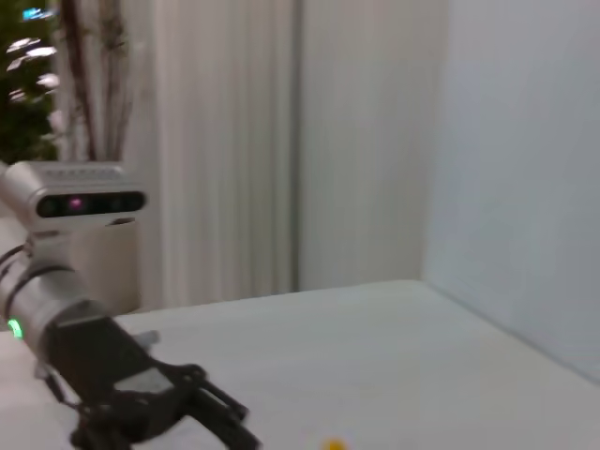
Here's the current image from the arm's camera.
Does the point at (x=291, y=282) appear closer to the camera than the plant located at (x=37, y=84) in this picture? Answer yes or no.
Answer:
yes
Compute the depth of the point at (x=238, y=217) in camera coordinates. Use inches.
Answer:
Depth: 61.0 inches.
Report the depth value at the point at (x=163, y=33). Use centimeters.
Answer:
It's 138.8 centimeters away.
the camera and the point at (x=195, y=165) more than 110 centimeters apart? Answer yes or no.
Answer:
yes
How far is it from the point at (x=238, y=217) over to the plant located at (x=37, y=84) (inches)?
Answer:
It comes to 55.0 inches.
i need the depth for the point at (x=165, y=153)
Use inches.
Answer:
The point at (x=165, y=153) sits about 57.6 inches away.
